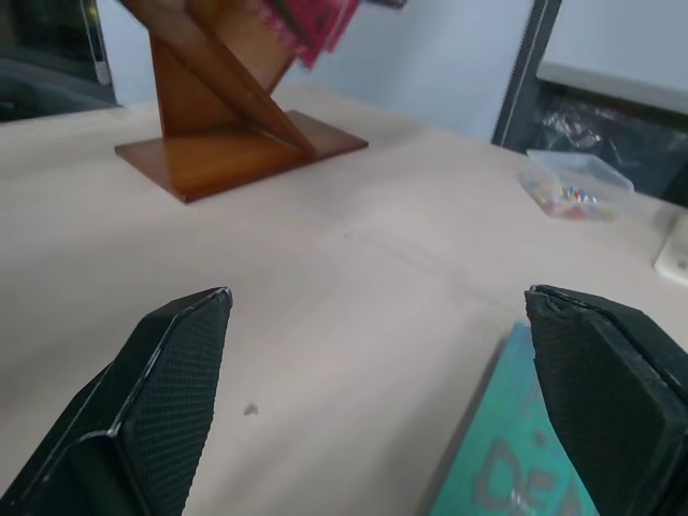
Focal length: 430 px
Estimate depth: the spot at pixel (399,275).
0.368 metres
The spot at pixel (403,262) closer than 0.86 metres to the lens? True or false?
true
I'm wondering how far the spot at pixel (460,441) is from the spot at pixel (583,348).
0.189 metres
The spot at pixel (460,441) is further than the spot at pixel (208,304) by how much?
0.152 metres
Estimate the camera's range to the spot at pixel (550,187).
0.501 metres
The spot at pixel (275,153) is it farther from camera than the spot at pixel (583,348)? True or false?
true
